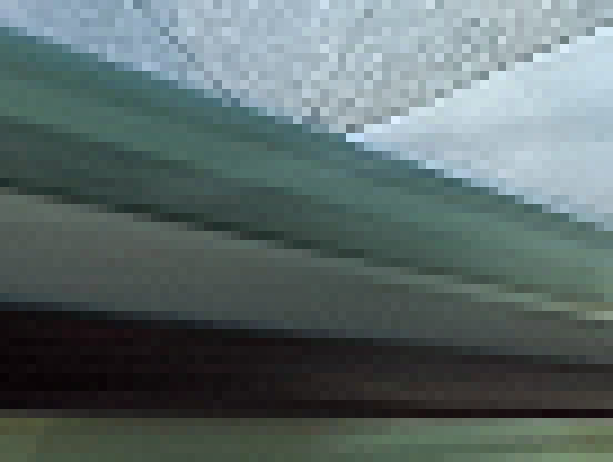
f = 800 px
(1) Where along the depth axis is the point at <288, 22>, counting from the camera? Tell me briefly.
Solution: Along the camera's viewing axis, the point at <288, 22> is 139.4 centimeters out.
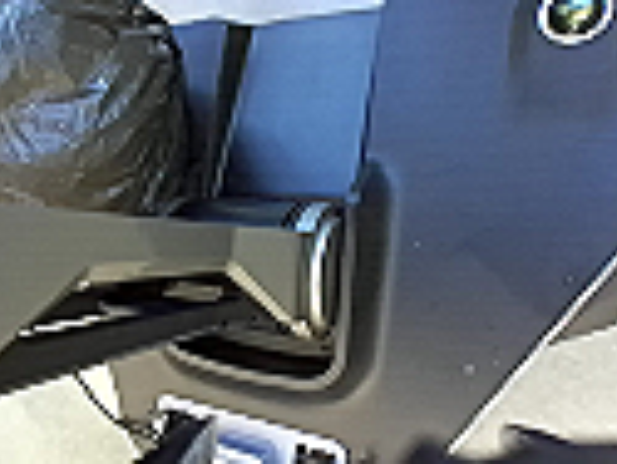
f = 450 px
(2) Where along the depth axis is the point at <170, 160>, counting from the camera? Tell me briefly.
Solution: Along the camera's viewing axis, the point at <170, 160> is 41.3 centimeters out.
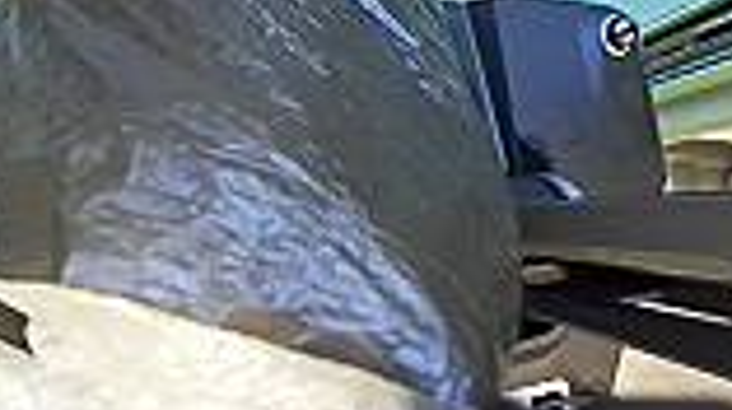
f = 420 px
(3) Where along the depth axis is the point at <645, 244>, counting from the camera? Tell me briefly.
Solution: Along the camera's viewing axis, the point at <645, 244> is 14.5 centimeters out.
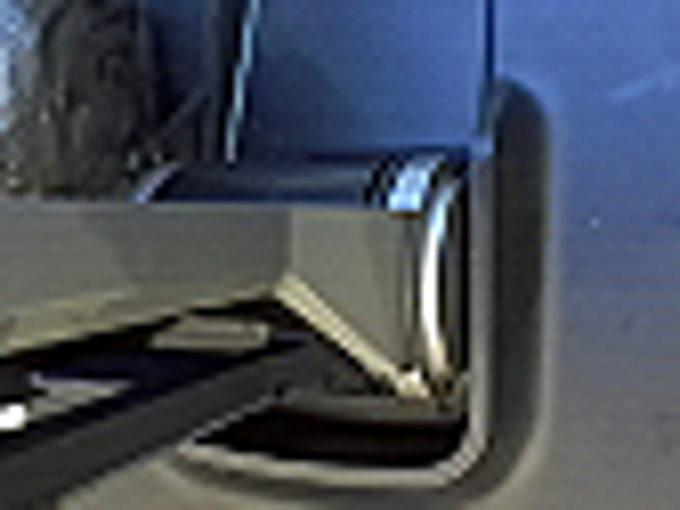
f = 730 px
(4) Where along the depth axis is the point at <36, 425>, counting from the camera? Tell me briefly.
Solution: Along the camera's viewing axis, the point at <36, 425> is 19.7 centimeters out.
